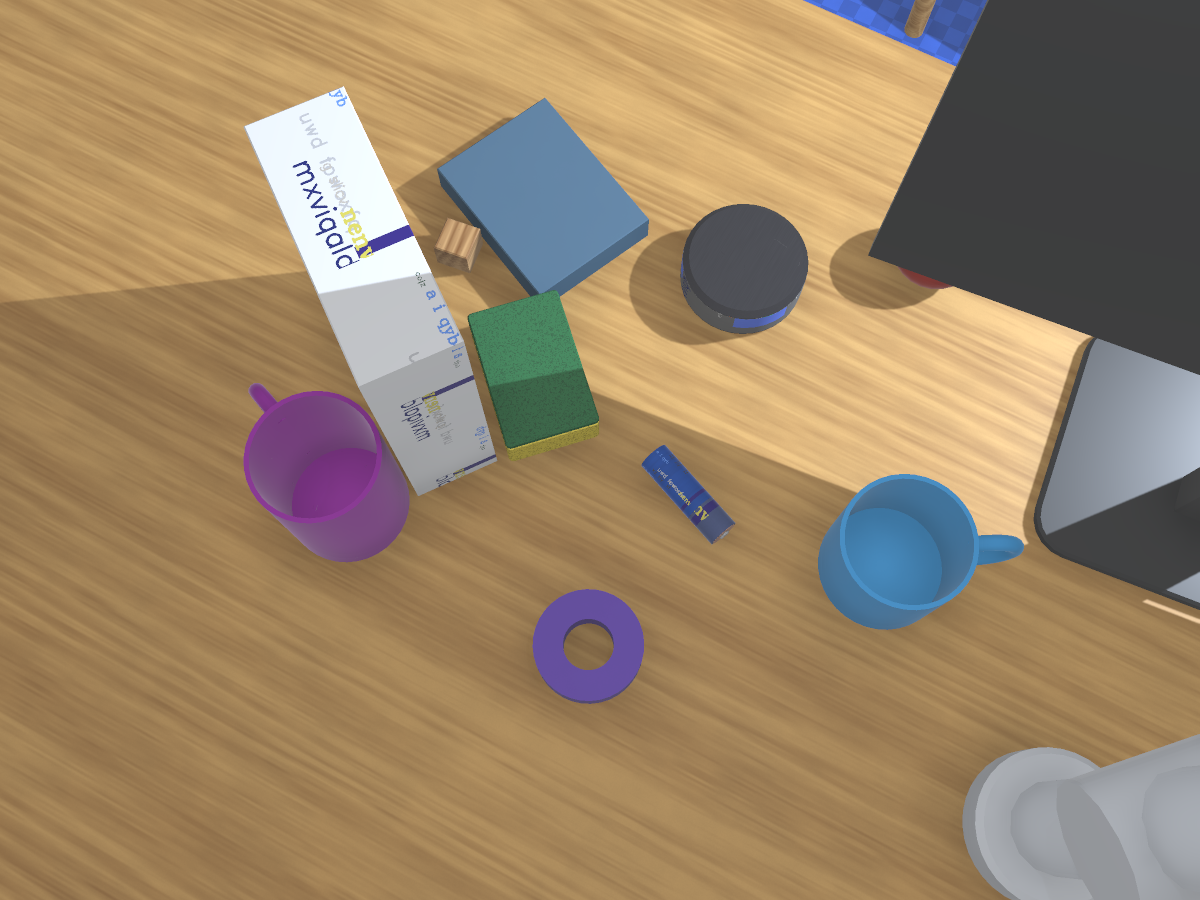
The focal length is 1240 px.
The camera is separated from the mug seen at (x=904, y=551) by 81.1 cm.
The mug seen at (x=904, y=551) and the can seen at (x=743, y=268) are 21.5 cm apart.
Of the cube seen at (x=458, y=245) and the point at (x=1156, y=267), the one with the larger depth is the cube seen at (x=458, y=245).
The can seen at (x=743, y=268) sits 83.5 cm from the camera.
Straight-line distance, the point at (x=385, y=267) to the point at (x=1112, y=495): 49.6 cm.
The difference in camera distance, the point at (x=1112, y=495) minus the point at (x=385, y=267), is 18.0 cm.
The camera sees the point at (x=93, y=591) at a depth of 80.7 cm.
